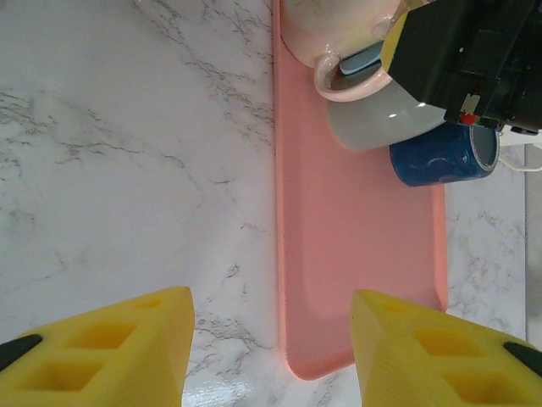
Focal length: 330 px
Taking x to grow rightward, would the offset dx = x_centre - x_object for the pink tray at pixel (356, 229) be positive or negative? negative
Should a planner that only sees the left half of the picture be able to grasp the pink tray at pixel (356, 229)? no
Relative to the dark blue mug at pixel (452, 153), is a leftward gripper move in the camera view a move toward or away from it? away from
